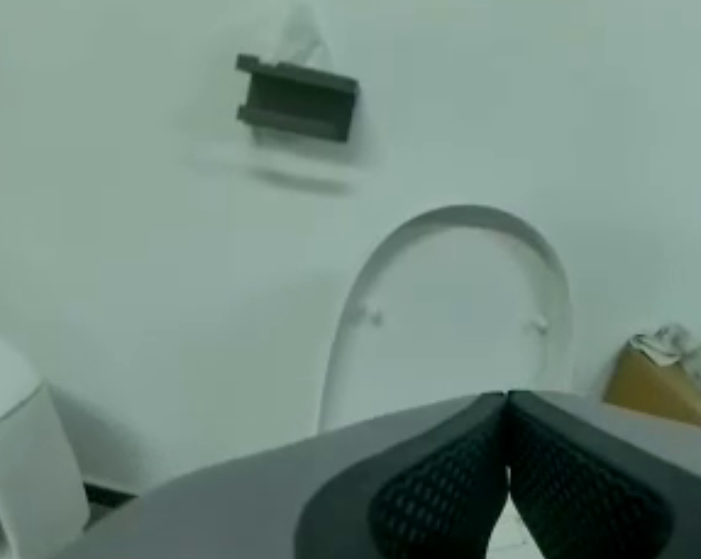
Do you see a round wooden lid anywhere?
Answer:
No.
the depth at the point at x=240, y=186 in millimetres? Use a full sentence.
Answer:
The depth of the point at x=240, y=186 is 615 mm.
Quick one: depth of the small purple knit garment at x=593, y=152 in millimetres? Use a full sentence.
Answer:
I can't see the small purple knit garment here.
